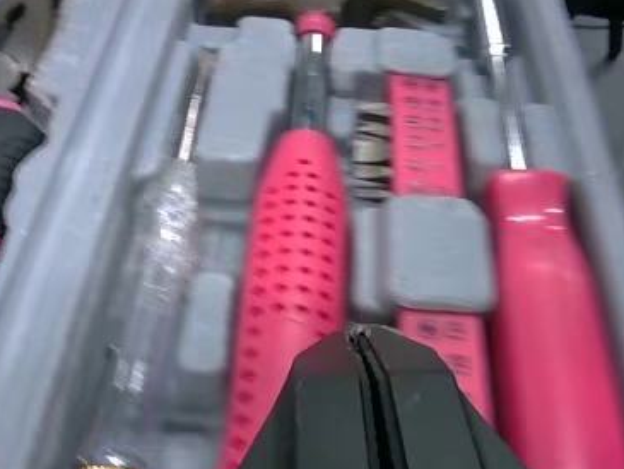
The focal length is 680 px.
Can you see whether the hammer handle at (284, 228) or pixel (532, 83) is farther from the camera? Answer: Pixel (532, 83).
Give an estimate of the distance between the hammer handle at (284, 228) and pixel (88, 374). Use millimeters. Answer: About 51 millimeters.
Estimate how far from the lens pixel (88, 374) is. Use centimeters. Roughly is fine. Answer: About 12 centimeters.
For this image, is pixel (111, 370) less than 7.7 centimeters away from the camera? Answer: No.
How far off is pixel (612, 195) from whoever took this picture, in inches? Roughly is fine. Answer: About 6 inches.
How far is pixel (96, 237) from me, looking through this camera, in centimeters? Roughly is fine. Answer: About 14 centimeters.
